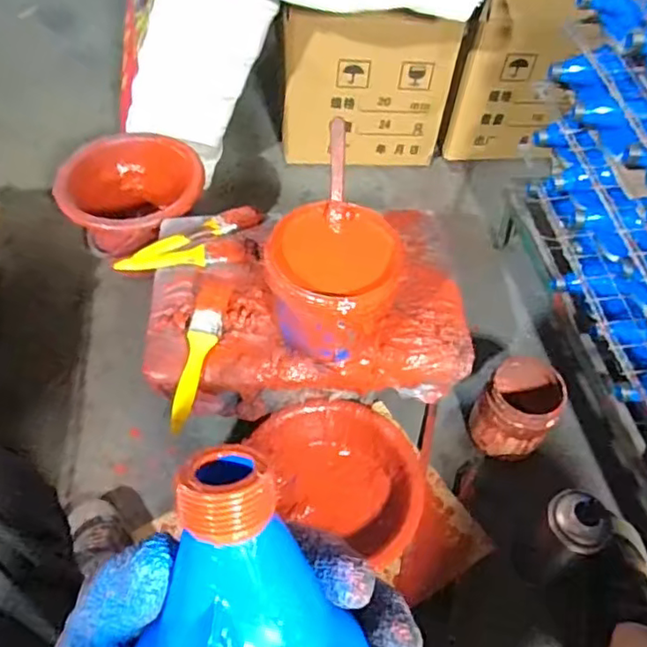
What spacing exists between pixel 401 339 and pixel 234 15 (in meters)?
0.53

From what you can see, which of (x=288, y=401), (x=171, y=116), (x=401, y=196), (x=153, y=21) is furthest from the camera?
(x=401, y=196)

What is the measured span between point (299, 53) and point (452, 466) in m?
0.70

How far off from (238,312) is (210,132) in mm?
467

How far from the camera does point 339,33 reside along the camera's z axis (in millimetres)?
970

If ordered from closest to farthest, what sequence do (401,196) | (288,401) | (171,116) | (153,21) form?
(288,401) → (153,21) → (171,116) → (401,196)

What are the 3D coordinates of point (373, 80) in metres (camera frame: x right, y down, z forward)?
(0.086, -0.418, 1.040)

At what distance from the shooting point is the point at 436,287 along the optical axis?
30.25 inches

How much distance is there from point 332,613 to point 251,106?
1.16 meters

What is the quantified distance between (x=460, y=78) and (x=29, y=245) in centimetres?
81.6

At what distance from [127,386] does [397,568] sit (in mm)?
442

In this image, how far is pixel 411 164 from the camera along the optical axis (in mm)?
1181

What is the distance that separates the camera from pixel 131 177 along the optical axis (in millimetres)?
997

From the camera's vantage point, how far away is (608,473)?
0.86 meters

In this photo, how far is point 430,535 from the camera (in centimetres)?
75.3

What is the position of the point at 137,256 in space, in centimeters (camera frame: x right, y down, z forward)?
(-24.4, -8.8, 79.3)

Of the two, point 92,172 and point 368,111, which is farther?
point 368,111

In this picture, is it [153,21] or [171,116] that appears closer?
[153,21]

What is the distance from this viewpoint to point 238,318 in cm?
71.9

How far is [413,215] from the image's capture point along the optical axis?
2.880 feet

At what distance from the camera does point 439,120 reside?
3.643 feet

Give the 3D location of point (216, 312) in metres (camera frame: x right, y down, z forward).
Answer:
(-0.124, -0.013, 0.703)

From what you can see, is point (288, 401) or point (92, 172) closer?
point (288, 401)
